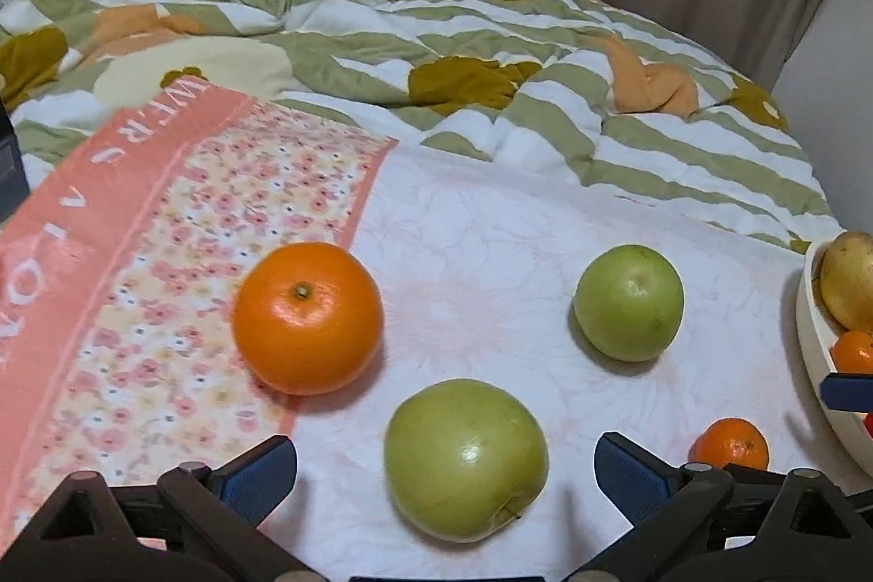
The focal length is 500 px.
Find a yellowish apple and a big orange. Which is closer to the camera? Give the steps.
Yellowish apple: at (862, 279), depth ≈ 23.7 cm
Big orange: at (307, 317), depth ≈ 16.7 cm
Compare the depths: 16.7 < 23.7
Answer: big orange
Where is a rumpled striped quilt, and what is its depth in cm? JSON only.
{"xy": [514, 63], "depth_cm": 70.0}
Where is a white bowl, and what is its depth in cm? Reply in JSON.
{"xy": [811, 343], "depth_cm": 23.1}
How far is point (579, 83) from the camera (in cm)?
63.8
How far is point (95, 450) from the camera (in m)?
0.162
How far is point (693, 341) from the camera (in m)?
0.246
